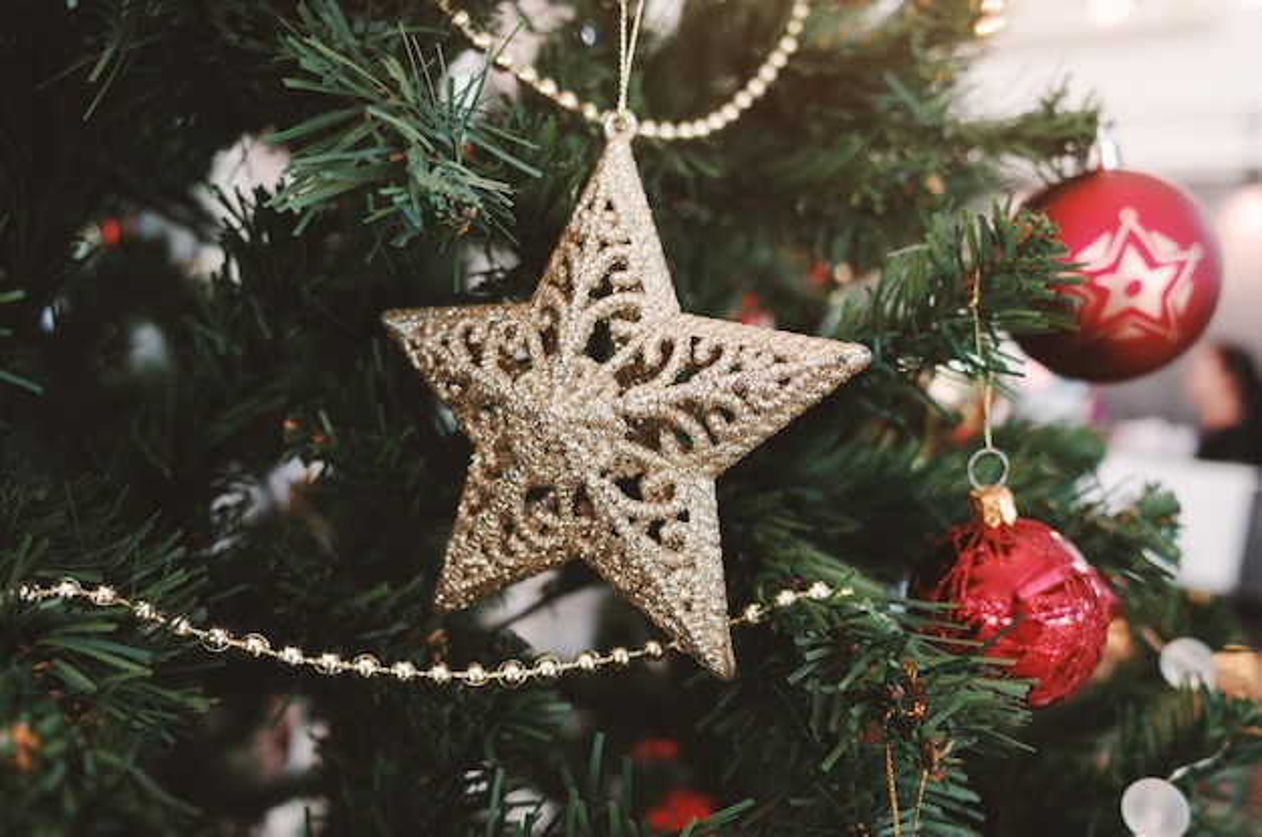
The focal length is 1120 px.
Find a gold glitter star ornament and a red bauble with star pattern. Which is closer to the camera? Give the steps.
Gold glitter star ornament: at (609, 418), depth: about 29.7 cm
Red bauble with star pattern: at (1127, 275), depth: about 34.2 cm
Compare the depths: 29.7 < 34.2
Closer to the camera: gold glitter star ornament
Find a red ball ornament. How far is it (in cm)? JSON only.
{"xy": [1019, 595], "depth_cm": 30.7}
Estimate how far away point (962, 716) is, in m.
0.273
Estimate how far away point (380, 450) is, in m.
0.327
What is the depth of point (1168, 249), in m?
0.344
